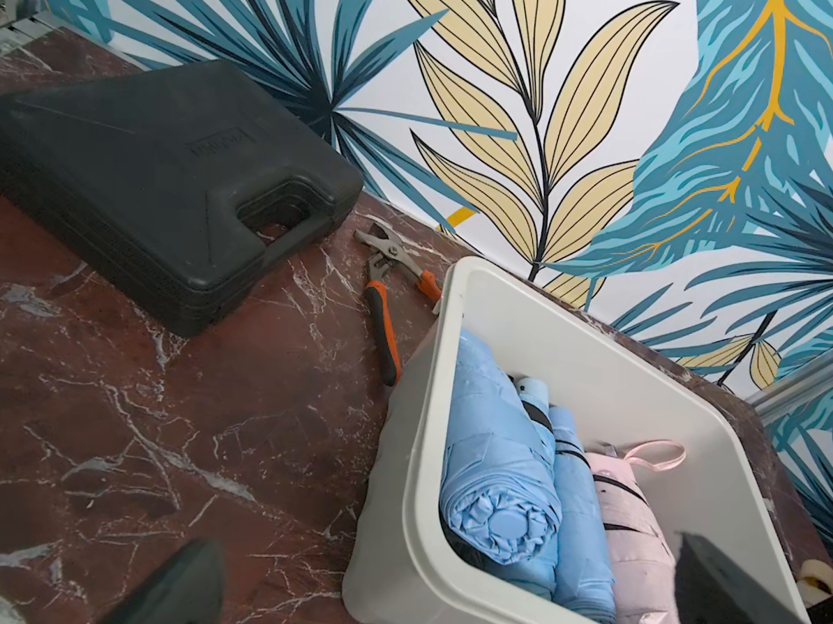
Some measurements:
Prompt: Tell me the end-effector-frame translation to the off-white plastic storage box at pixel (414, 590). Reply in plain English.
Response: The TCP reaches the off-white plastic storage box at pixel (414, 590) after a tool-frame translation of 1.3 cm to the left, 12.3 cm down and 7.1 cm forward.

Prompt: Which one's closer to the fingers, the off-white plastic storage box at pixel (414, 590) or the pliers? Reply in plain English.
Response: Looking at the off-white plastic storage box and the pliers, the one closer to the robot's fingers is the off-white plastic storage box.

